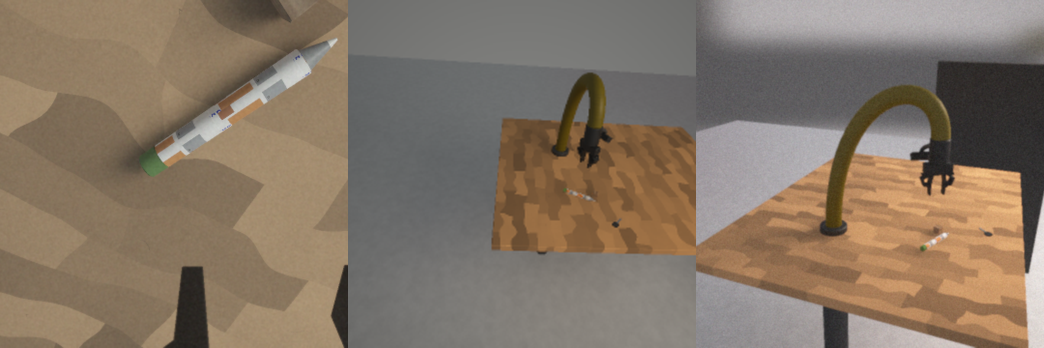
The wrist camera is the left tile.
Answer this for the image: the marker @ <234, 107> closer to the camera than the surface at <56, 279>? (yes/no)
yes
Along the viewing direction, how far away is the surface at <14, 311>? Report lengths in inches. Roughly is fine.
13 in
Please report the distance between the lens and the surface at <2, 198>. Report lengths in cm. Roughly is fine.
28 cm
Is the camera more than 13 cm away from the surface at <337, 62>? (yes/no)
yes
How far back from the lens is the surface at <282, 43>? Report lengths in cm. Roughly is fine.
23 cm
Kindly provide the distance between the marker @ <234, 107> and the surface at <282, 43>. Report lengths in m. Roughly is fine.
0.05 m
